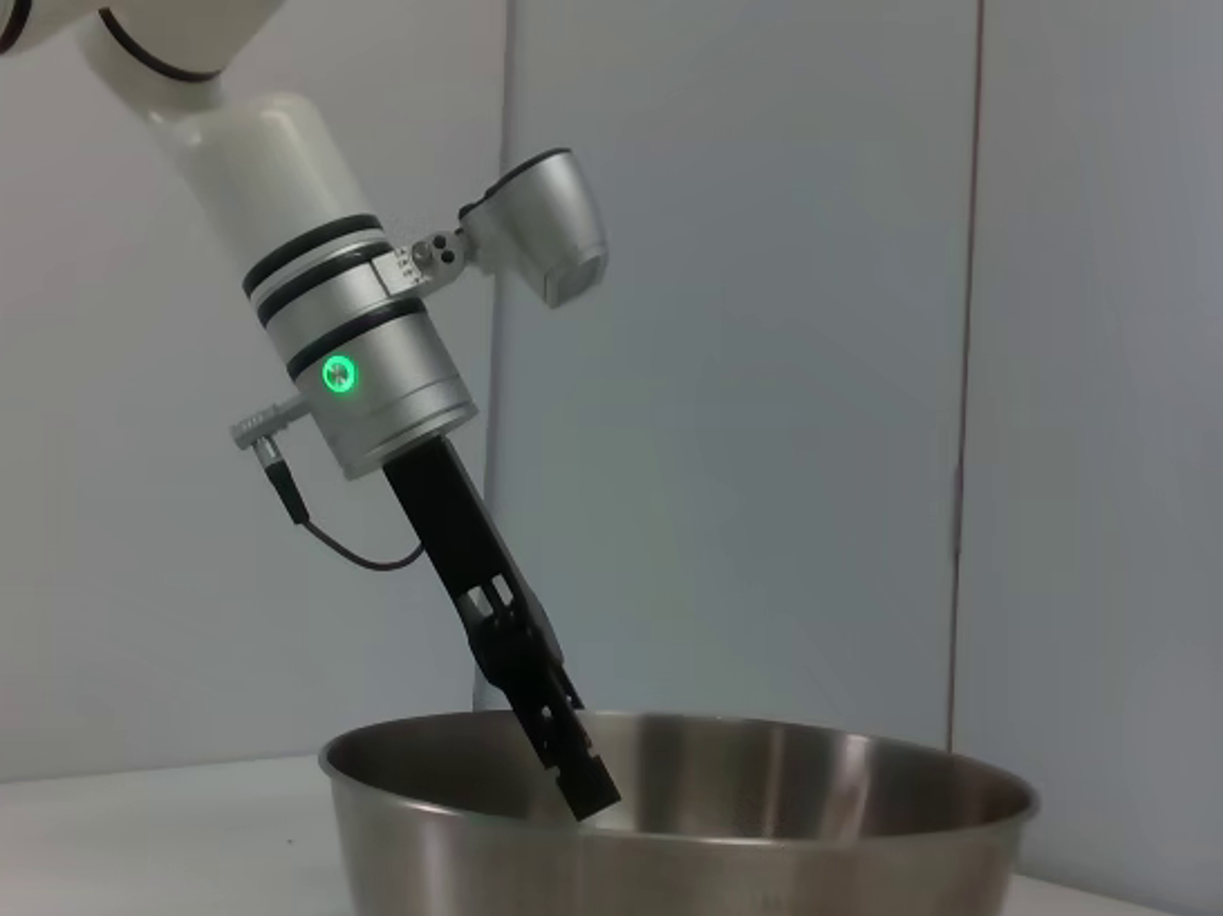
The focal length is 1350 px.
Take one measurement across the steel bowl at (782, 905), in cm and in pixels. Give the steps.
Real span: about 17.9 cm
Opposite edges: (352, 892), (1004, 892)
Apparent span = 1004 - 352 = 652 px
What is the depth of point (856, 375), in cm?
76.2
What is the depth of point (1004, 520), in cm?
69.6
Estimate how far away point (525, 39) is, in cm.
96.6
